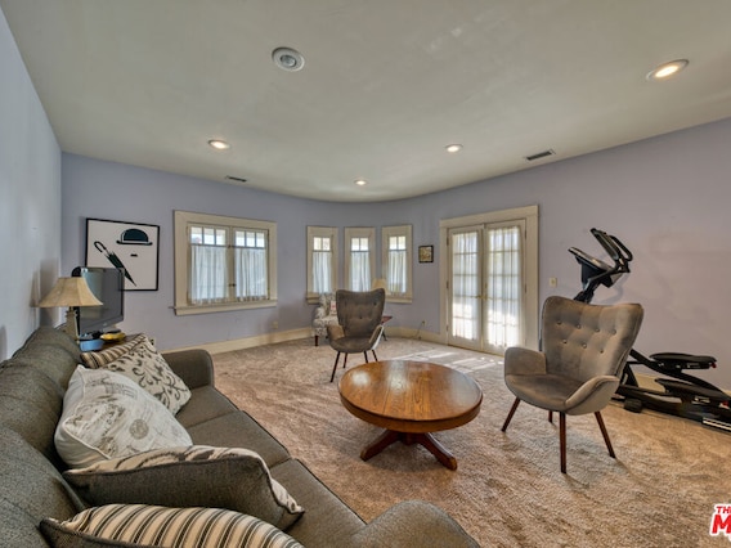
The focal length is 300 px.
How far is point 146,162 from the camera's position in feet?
11.5

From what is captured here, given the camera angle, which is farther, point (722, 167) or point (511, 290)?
point (511, 290)

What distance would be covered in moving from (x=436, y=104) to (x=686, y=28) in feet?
4.55

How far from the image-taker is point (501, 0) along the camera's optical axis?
147 cm

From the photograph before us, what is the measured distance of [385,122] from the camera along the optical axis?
8.60 feet

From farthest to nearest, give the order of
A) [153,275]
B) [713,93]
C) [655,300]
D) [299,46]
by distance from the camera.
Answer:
[153,275] > [655,300] > [713,93] > [299,46]

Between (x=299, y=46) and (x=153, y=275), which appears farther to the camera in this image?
(x=153, y=275)

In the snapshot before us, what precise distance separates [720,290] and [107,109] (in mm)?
5475

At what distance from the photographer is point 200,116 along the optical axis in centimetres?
247

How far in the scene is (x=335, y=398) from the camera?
2782mm

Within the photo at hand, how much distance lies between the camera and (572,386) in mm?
2085

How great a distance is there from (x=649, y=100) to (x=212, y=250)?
16.2 ft

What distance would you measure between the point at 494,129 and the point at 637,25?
45.6 inches

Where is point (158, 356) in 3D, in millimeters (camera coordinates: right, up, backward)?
(-1227, -491, -1730)

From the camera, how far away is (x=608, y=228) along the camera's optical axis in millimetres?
3295

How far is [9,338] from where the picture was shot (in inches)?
61.5

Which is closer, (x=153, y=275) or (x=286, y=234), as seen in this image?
(x=153, y=275)

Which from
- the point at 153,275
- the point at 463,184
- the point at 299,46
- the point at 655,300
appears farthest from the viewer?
the point at 463,184

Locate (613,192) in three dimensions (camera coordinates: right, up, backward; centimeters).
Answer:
(266, 88, -324)

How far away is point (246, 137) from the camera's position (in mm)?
2844

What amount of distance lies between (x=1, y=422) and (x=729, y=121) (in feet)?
15.8

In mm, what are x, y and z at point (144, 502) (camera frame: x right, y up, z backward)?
(-494, -510, -652)

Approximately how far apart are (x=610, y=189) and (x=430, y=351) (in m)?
2.91
